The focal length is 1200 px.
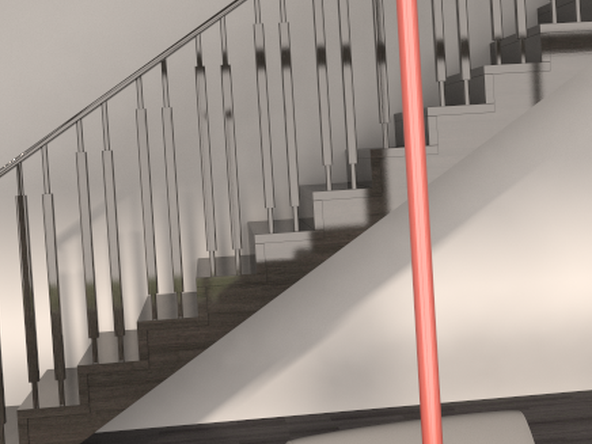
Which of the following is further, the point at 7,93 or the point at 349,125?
the point at 7,93

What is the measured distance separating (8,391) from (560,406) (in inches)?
114

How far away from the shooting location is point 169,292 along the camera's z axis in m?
6.44

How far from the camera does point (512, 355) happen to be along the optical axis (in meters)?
6.60

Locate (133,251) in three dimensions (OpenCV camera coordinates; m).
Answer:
(-0.86, 0.16, 6.42)

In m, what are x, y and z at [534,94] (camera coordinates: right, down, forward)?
(1.10, -0.59, 5.52)

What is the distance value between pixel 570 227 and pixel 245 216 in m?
1.79

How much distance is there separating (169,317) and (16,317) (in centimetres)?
125

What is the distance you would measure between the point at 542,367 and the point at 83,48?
3021mm

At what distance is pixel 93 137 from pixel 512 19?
2344mm

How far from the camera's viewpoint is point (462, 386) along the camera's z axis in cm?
659

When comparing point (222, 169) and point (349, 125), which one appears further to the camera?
point (222, 169)

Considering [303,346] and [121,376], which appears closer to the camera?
[121,376]

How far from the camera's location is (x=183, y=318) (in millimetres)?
5456

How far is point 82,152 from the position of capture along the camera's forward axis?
212 inches

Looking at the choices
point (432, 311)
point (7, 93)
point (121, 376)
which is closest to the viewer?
point (432, 311)

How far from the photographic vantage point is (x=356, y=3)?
6.42 metres

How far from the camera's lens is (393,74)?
646 cm

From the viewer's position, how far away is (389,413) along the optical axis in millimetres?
6417

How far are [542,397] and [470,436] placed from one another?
11.7 feet

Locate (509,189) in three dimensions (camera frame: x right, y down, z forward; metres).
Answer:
(1.17, -0.18, 6.54)

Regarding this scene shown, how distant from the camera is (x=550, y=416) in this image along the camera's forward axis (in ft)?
20.0

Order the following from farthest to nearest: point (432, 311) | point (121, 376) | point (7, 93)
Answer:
point (7, 93), point (121, 376), point (432, 311)
